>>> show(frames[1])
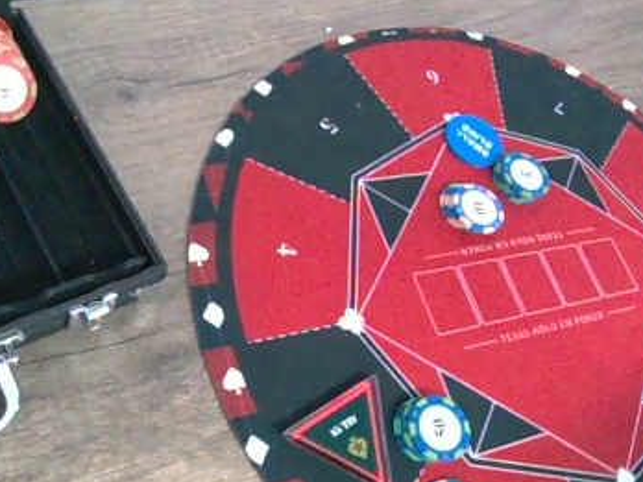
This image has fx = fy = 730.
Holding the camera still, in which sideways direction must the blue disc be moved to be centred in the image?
left
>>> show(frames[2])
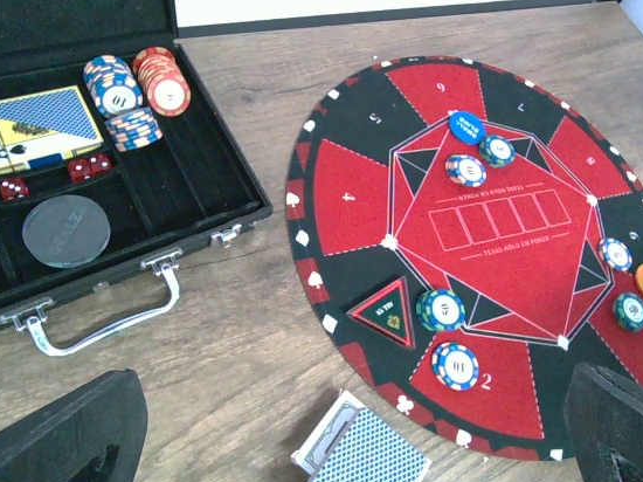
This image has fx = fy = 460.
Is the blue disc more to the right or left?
right
